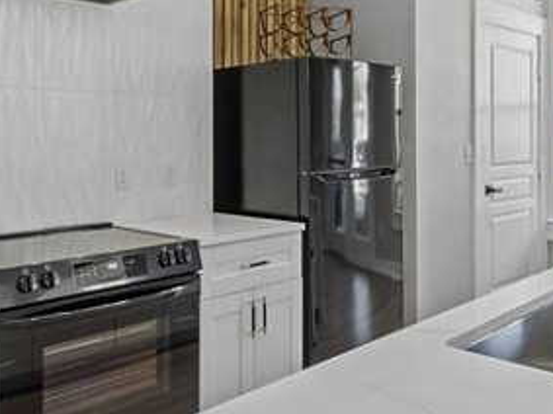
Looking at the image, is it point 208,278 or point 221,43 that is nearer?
point 208,278

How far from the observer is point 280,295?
2.72 metres

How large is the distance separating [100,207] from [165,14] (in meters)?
0.94

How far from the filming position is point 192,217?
3.04 m

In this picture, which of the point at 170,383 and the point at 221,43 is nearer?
the point at 170,383

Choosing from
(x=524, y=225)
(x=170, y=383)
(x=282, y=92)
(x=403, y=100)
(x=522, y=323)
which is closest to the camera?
(x=522, y=323)

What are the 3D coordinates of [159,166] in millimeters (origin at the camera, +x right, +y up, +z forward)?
(-540, 191, 2989)

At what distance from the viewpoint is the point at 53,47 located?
2.56 meters

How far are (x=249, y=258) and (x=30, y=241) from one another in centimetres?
81

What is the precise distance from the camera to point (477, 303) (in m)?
1.45

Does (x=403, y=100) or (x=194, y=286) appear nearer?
(x=194, y=286)

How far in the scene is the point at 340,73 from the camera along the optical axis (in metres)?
2.82

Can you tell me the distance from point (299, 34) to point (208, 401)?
1.85m

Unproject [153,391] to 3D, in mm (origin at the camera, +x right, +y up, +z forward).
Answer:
(-401, -595, 2198)

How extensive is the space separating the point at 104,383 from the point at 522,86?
3.44 m

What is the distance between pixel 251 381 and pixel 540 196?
9.59ft

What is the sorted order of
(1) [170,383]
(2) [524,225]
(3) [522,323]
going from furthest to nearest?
(2) [524,225], (1) [170,383], (3) [522,323]

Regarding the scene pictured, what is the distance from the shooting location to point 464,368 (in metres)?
1.05

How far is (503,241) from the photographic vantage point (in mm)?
4215

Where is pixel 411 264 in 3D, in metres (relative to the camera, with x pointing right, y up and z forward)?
(0.72, -0.30, 3.50)

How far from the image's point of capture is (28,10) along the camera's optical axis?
247 cm

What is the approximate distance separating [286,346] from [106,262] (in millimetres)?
999

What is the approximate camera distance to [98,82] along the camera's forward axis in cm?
273
